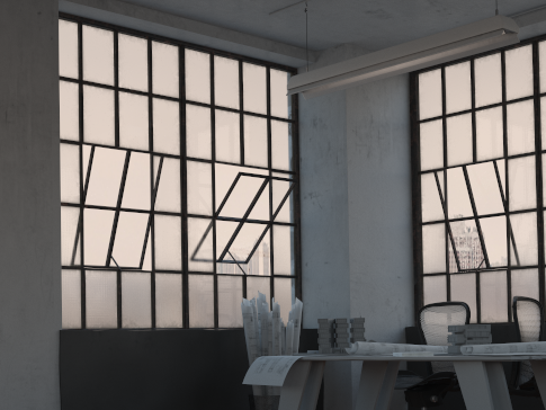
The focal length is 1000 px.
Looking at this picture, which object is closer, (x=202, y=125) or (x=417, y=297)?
(x=202, y=125)

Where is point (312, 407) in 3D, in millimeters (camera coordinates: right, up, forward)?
(263, -1345, 6557)

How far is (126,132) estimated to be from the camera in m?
7.59

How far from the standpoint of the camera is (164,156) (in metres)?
7.79

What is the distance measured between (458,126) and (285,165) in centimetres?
151

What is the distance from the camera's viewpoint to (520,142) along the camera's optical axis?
8.09 meters

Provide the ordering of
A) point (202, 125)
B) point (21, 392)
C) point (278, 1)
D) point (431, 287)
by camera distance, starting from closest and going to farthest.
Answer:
point (21, 392), point (278, 1), point (202, 125), point (431, 287)

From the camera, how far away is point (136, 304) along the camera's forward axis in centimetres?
746

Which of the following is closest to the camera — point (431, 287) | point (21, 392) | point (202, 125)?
point (21, 392)

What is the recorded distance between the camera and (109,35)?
7593mm

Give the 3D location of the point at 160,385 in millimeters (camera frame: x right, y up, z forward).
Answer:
(-820, -1314, 7187)

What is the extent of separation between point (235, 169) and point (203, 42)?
590 inches

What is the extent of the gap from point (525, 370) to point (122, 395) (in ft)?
9.26

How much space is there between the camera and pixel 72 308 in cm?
709

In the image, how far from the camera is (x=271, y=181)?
8.14 metres

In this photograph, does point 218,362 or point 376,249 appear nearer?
point 218,362

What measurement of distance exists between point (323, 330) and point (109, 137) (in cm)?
216

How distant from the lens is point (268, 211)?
836 cm

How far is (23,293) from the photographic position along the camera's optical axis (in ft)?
21.5

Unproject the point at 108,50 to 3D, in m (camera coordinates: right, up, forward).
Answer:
(-1.22, 1.14, 7.57)

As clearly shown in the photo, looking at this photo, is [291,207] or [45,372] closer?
[45,372]

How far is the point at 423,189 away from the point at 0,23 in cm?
388

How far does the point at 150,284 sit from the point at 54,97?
1580 millimetres
